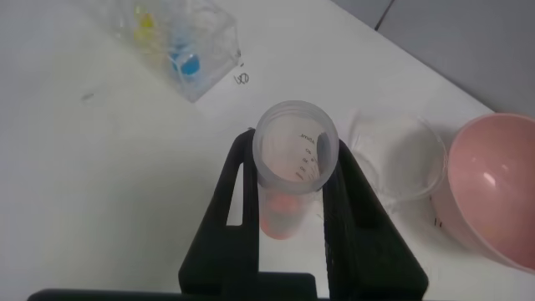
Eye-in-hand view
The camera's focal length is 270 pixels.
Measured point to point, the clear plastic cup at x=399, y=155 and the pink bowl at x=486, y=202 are ten centimetres apart.
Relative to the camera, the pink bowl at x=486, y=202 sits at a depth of thirty centimetres.
